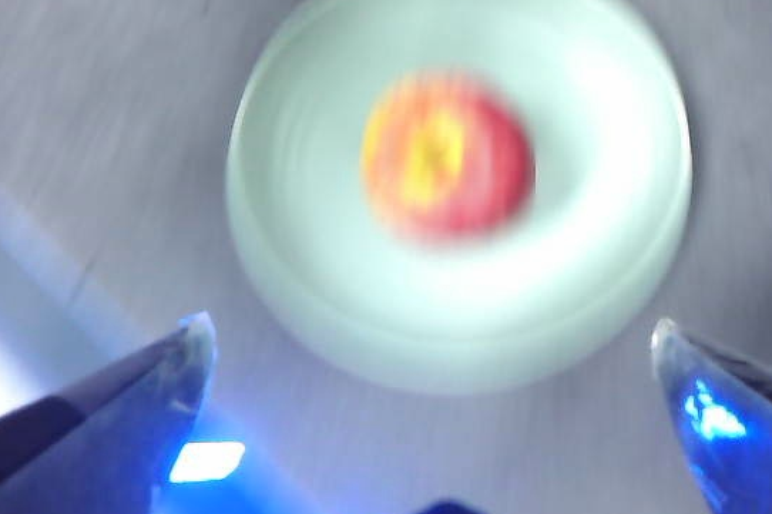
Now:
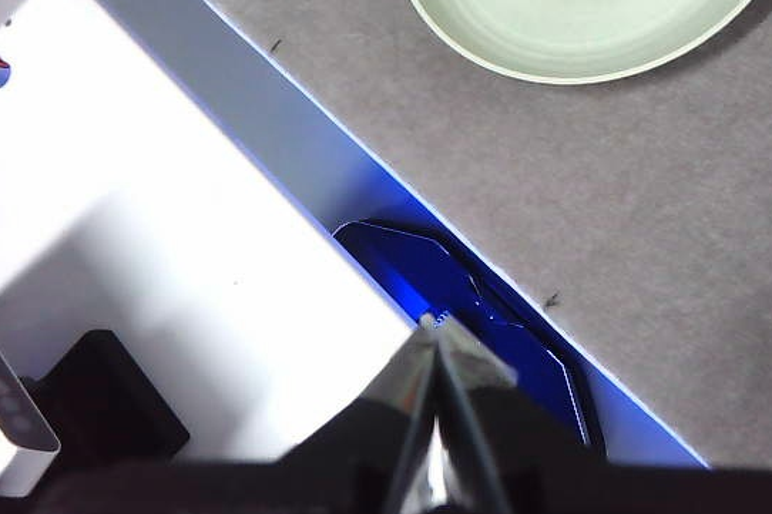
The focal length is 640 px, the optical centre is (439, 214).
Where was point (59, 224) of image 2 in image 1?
out of view
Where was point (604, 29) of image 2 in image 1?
[478, 278]
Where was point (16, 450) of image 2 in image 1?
out of view
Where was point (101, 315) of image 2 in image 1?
out of view
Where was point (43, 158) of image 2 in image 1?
out of view
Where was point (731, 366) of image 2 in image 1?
out of view
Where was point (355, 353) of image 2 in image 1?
out of view
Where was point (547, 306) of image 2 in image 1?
out of view
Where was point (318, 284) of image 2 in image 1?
out of view
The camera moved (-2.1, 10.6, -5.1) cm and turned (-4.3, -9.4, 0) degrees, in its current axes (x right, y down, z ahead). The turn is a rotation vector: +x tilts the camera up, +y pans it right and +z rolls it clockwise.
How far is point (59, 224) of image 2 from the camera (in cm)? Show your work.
Same point in image 1: out of view, so can't triangulate
Depth ≈ 41.0 cm
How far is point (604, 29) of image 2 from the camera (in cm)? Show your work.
Same point in image 1: (478, 278)
Lens distortion: small
Without the rotation = (478, 278) rotated by (4.3, 9.4, 0) degrees = (585, 231)
Disparity in y = 231 - 29 = 202 px
Pixels from centre = 231 - 214 = 17 px
Depth = (focal length × move down - pixels from centre × move ahead) / disparity = (640 × 10.6 - 17 × (-5.1)) / 202 = (6784 - (-86.7)) / 202 = 6870.7 / 202 = 34.0 cm
